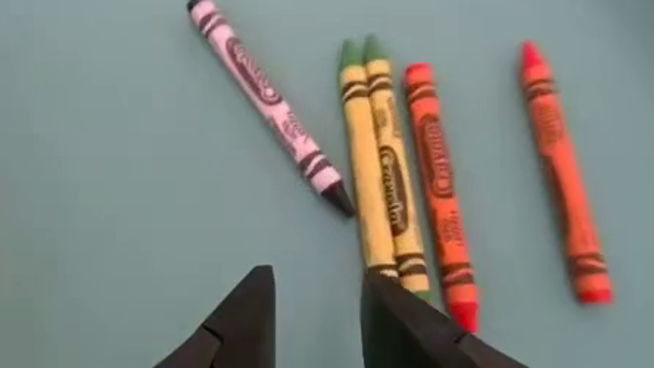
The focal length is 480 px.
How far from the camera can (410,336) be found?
74mm

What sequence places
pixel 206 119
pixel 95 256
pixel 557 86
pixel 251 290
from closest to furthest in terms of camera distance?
pixel 251 290
pixel 95 256
pixel 206 119
pixel 557 86

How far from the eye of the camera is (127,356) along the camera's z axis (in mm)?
121

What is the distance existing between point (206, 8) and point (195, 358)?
13.3 cm

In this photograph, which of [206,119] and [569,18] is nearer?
[206,119]

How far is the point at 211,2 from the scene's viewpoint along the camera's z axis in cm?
16.3

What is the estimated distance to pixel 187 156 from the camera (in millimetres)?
147

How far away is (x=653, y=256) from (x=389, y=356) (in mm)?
118

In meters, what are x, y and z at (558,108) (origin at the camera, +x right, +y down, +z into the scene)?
(0.077, -0.025, 0.171)

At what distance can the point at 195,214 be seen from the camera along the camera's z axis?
5.51 inches

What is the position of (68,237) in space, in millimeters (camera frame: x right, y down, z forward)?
(-76, 16, 131)

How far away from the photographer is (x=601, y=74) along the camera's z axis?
0.606 ft

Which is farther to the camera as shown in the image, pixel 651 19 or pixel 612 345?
pixel 651 19

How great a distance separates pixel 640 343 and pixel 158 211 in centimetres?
14.7

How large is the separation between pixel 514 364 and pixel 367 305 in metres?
0.032

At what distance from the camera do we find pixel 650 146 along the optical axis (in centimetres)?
17.5

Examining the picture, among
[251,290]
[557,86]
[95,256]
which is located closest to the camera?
[251,290]

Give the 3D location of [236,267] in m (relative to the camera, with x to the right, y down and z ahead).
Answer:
(-0.027, 0.024, 0.136)

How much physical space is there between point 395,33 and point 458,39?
0.023 metres

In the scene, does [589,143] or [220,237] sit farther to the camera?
[589,143]

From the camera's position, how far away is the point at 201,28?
0.162 m

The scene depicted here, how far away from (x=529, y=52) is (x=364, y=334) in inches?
5.14

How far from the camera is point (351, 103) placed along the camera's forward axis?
158 mm
